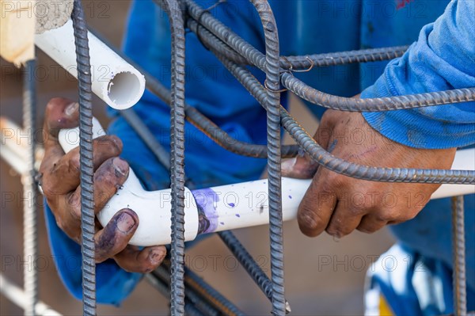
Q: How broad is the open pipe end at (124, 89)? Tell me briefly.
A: Roughly 1.1 inches.
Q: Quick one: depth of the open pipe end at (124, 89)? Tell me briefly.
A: Maybe 25.1 inches.
